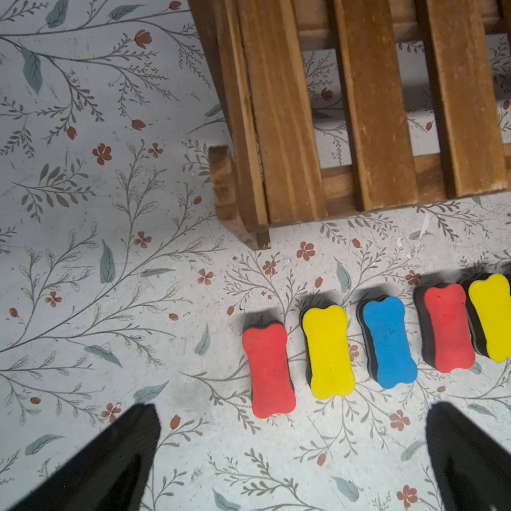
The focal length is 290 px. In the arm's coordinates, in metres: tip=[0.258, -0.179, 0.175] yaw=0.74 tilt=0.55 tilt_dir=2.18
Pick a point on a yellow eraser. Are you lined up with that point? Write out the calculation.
Yellow eraser: at (323, 322)
Spot straight below the gripper: (273, 334)
Offset right in the picture ≈ 0.042 m
Offset up in the picture ≈ 0.009 m
Picture right, in the arm's axes = (cos(yaw), sin(yaw)) = (cos(0.74), sin(0.74)) = (0.738, 0.674)
Picture up, in the arm's axes = (-sin(yaw), cos(yaw)) = (-0.674, 0.738)
Move = offset right × picture right + offset up × picture up = 0.042 × (0.738, 0.674) + 0.009 × (-0.674, 0.738) = (0.025, 0.035) m
Target = tip + move = (0.258, -0.179) + (0.025, 0.035) = (0.283, -0.144) m
Length of the move = √(0.025² + 0.035²) = 0.043 m
Lined up (within 0.02 m)? 0.043 ≥ 0.02, so no
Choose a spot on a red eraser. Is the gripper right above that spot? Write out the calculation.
Red eraser: at (263, 341)
Spot straight below the gripper: (273, 334)
Offset right in the picture ≈ -0.008 m
Offset up in the picture ≈ -0.005 m
Picture right, in the arm's axes = (cos(yaw), sin(yaw)) = (cos(0.74), sin(0.74)) = (0.738, 0.674)
Picture up, in the arm's axes = (-sin(yaw), cos(yaw)) = (-0.674, 0.738)
Move = offset right × picture right + offset up × picture up = -0.008 × (0.738, 0.674) + (-0.005) × (-0.674, 0.738) = (-0.003, -0.009) m
Target = tip + move = (0.258, -0.179) + (-0.003, -0.009) = (0.255, -0.188) m
Length of the move = √((-0.003)² + (-0.009)²) = 0.009 m
Lined up (within 0.02 m)? 0.009 < 0.02, so yes
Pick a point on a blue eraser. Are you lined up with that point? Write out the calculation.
Blue eraser: at (391, 366)
Spot straight below the gripper: (273, 334)
Offset right in the picture ≈ 0.100 m
Offset up in the picture ≈ -0.027 m
Picture right, in the arm's axes = (cos(yaw), sin(yaw)) = (cos(0.74), sin(0.74)) = (0.738, 0.674)
Picture up, in the arm's axes = (-sin(yaw), cos(yaw)) = (-0.674, 0.738)
Move = offset right × picture right + offset up × picture up = 0.100 × (0.738, 0.674) + (-0.027) × (-0.674, 0.738) = (0.092, 0.047) m
Target = tip + move = (0.258, -0.179) + (0.092, 0.047) = (0.350, -0.132) m
Length of the move = √(0.092² + 0.047²) = 0.103 m
Lined up (within 0.02 m)? 0.103 ≥ 0.02, so no
